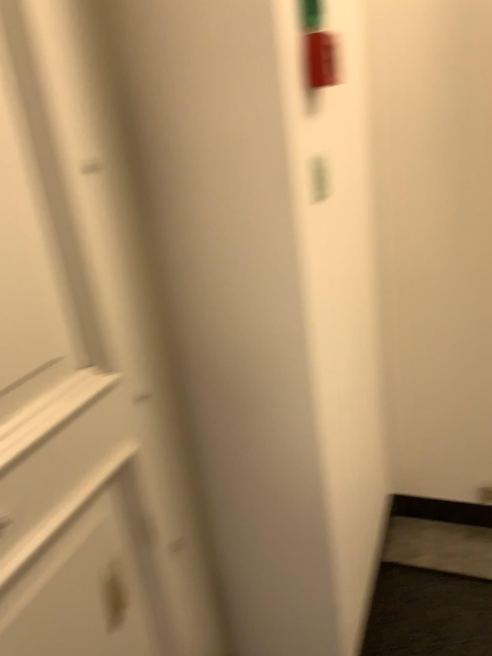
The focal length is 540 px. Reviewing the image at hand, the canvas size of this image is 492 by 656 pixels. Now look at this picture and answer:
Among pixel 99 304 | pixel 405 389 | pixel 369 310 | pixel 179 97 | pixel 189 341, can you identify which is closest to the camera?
pixel 99 304

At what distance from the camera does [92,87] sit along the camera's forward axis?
85 centimetres

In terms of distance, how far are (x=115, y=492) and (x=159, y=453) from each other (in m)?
0.13

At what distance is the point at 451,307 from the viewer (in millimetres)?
1662

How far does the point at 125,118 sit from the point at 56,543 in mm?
683

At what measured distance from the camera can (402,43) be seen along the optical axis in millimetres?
1464

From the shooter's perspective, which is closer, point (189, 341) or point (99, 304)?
point (99, 304)

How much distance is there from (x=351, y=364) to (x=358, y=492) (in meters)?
0.35

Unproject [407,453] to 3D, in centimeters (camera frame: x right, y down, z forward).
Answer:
(57, 46, 189)

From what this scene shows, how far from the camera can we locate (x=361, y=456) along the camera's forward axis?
1410mm

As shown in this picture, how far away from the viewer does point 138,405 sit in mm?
978

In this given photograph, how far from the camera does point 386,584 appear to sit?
1685 millimetres

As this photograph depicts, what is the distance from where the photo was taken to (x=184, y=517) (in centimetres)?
112

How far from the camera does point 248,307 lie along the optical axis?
105 centimetres

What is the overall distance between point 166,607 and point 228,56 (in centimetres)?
104

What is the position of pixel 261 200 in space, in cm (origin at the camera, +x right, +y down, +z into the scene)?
(3, -22, 98)

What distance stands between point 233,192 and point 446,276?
0.91 meters

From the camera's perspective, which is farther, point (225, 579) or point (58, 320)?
point (225, 579)

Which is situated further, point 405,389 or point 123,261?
point 405,389

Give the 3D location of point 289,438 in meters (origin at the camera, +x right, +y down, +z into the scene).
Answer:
(0.09, 0.25, 1.14)

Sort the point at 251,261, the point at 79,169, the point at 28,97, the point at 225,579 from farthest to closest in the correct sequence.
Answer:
the point at 225,579, the point at 251,261, the point at 79,169, the point at 28,97

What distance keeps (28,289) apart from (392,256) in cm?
119

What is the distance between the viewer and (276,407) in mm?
1117
